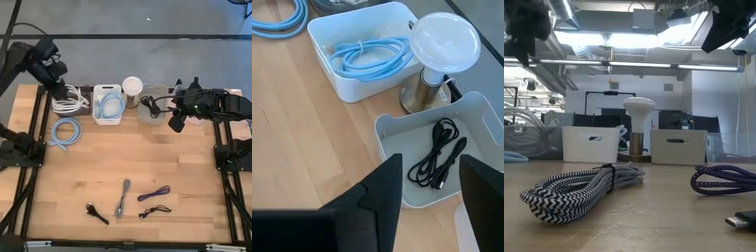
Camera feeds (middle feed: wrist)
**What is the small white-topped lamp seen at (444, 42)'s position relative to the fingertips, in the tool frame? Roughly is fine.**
Looks like 1 inch to the right, 2 inches up and 9 inches forward.

